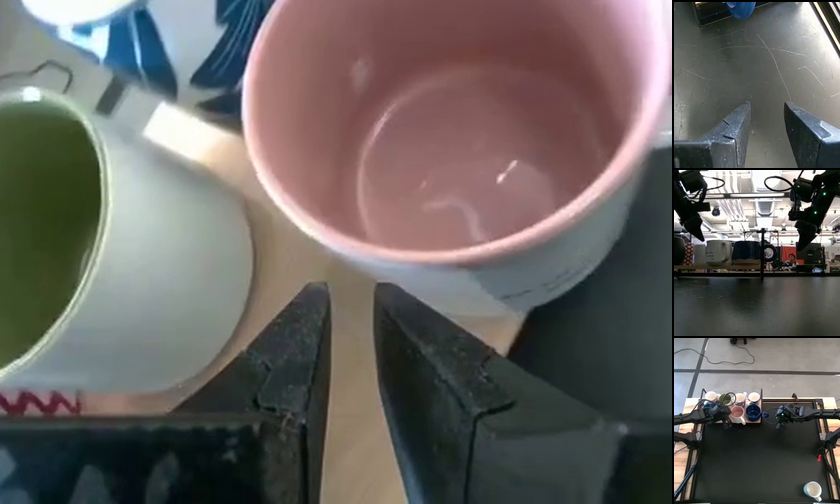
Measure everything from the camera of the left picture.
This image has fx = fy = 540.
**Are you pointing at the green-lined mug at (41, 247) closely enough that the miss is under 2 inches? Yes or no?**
No.

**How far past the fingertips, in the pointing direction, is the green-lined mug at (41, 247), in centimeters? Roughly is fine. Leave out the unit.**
11

